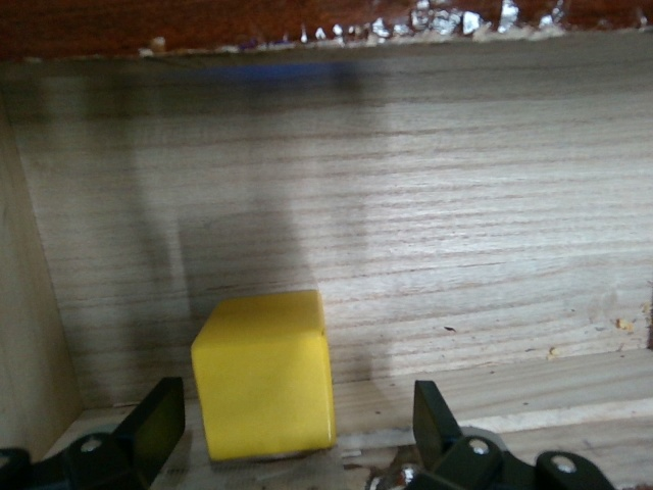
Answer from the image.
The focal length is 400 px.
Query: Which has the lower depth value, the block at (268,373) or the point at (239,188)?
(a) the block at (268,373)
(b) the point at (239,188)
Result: (a)
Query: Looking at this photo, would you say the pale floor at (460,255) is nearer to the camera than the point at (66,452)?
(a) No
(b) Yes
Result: (a)
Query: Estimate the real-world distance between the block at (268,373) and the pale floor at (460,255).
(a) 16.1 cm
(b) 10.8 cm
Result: (b)
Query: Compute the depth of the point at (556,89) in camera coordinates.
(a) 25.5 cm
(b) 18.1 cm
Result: (b)
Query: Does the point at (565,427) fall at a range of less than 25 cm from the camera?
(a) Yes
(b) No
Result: (a)
